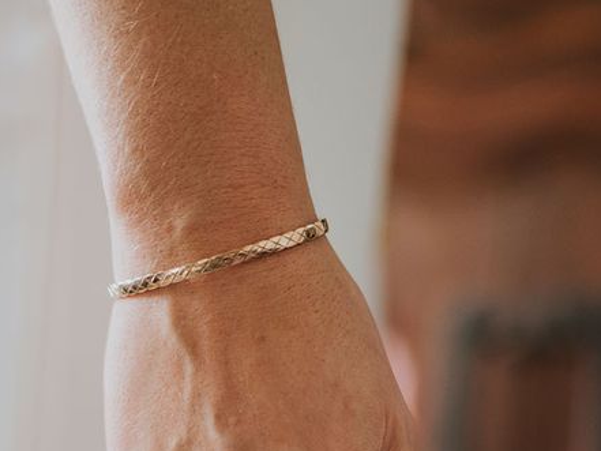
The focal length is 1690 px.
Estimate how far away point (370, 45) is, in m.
0.60
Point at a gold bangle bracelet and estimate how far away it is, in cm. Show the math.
Pixel: (220, 260)
Edge pixels: (111, 293), (326, 228)
Apparent size = sqrt((326 - 111)^2 + (293 - 228)^2) = 225 px
Actual size ≈ 6.1 cm
Depth = focal length * actual size / apparent size = 1690 * 6.1 / 225 = 45.8 cm
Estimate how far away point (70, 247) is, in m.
0.53
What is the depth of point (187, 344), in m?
0.46
